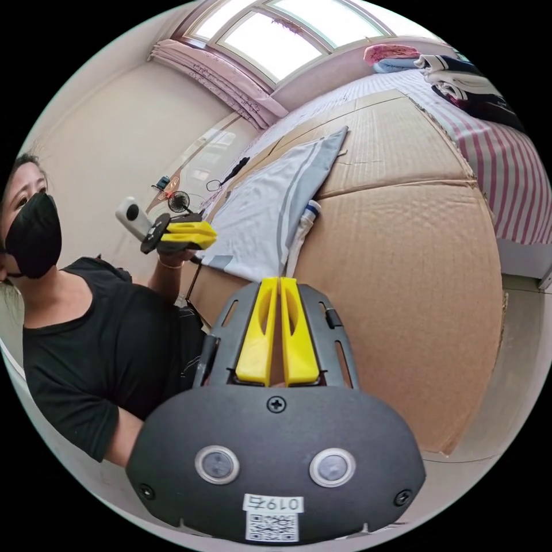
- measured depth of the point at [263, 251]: 36.5 cm
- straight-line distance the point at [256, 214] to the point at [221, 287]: 25.3 cm
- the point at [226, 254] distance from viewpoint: 52.4 cm
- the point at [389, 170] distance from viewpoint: 21.0 cm
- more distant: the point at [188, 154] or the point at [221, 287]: the point at [188, 154]
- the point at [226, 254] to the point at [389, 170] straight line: 50.5 cm
